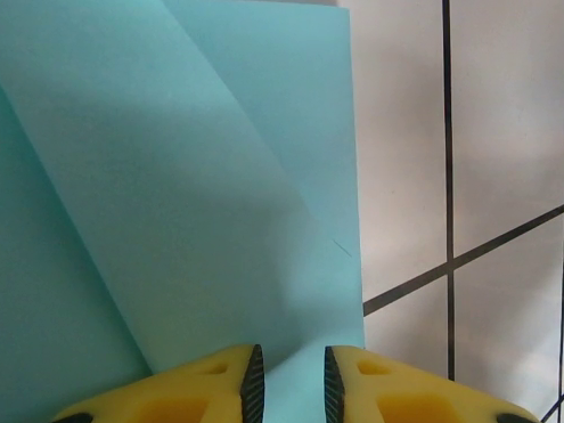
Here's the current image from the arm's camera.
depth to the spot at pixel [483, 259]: 15.9 cm
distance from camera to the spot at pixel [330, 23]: 9.9 cm
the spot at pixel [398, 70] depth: 11.7 cm
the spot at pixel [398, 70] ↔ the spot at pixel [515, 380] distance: 14.6 cm
